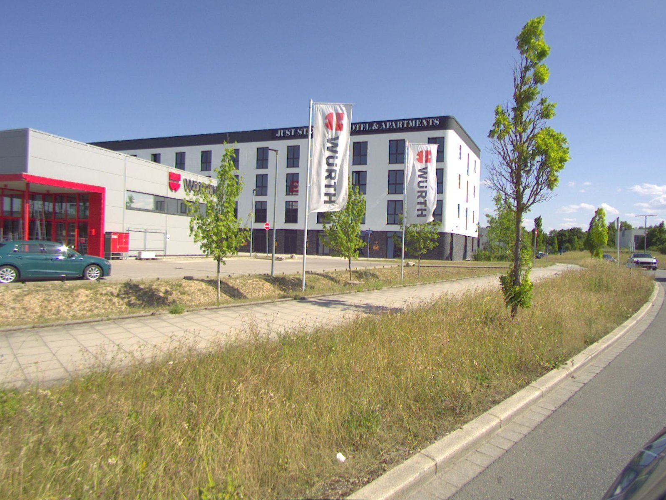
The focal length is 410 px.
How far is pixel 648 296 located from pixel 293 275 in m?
14.3

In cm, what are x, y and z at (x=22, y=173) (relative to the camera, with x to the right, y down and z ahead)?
(-1541, -365, 2006)

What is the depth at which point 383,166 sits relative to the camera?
4489 centimetres

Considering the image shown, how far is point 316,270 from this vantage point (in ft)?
76.4

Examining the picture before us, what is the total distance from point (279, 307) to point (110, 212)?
22.0m

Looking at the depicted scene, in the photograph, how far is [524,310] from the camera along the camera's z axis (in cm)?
745

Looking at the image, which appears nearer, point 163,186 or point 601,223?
point 163,186

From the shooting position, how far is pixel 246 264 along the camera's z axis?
2667 centimetres

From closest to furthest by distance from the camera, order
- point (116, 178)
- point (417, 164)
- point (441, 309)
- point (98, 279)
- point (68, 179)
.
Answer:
point (441, 309) < point (98, 279) < point (417, 164) < point (68, 179) < point (116, 178)

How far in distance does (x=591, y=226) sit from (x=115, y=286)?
56978mm

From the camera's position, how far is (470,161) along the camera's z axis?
50.7 metres

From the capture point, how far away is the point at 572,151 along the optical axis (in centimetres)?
755

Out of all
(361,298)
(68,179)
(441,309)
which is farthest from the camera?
(68,179)

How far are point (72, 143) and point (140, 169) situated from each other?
522cm

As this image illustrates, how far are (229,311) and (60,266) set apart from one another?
1007 centimetres

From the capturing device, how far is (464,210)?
4841cm

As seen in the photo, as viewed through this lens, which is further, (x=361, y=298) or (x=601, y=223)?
(x=601, y=223)

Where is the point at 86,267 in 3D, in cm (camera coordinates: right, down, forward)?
(-904, 61, 1491)

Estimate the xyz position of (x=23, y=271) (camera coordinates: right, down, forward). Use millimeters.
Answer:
(-10328, 697, 13505)

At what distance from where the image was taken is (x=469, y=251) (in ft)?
169

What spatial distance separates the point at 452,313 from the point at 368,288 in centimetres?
386

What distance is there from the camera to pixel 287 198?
48669mm

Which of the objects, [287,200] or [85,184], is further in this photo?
[287,200]
